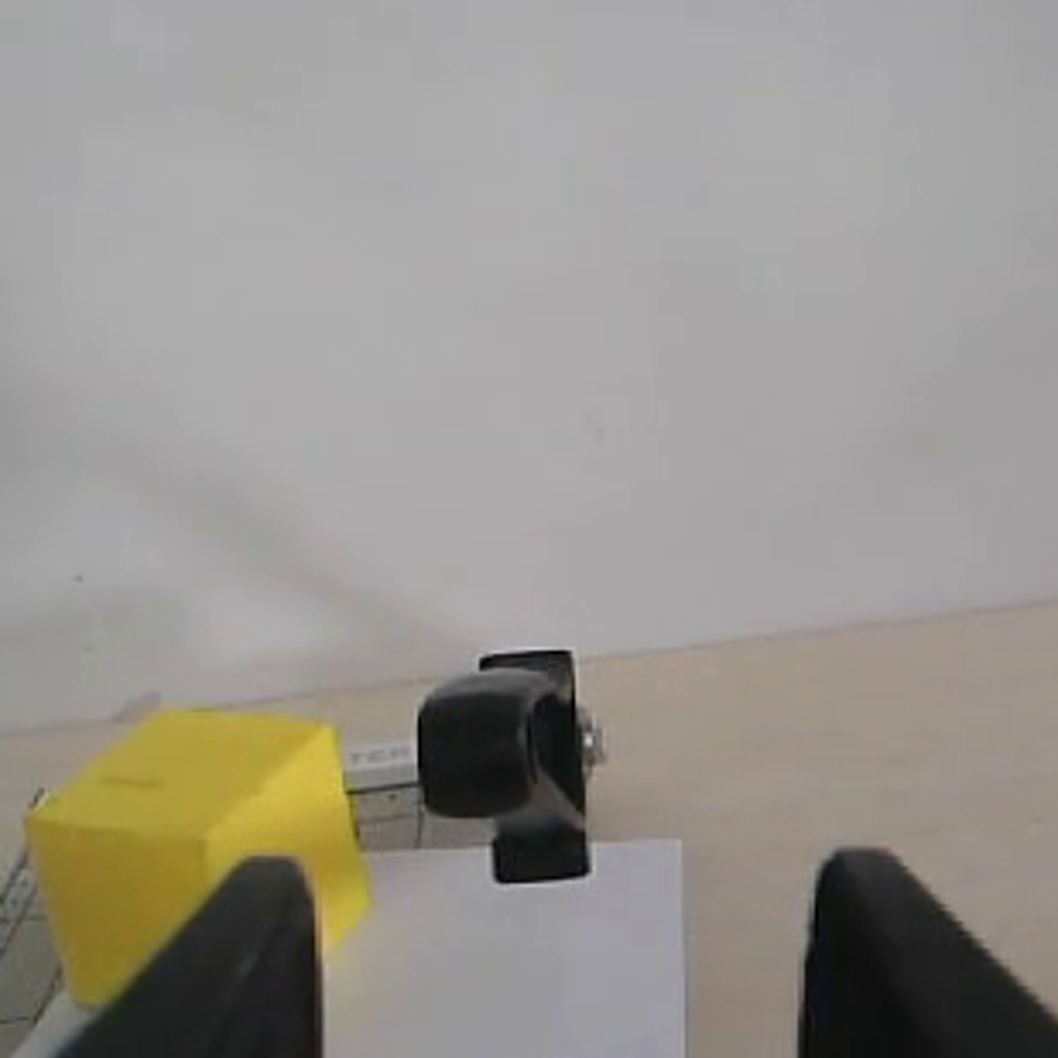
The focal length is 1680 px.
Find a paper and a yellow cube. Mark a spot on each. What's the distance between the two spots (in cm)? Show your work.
Paper: pixel (474, 977), depth: about 45.9 cm
Yellow cube: pixel (200, 796), depth: about 44.5 cm
Difference across the image: about 8.8 cm
Depth difference = 45.9 - 44.5 = 1.4 cm
Distance = sqrt(difference across the image^2 + depth difference^2) = sqrt(8.8^2 + 1.4^2) = 8.9 cm
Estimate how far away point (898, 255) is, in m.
0.640
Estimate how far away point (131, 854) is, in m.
0.435
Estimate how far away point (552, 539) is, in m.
0.690
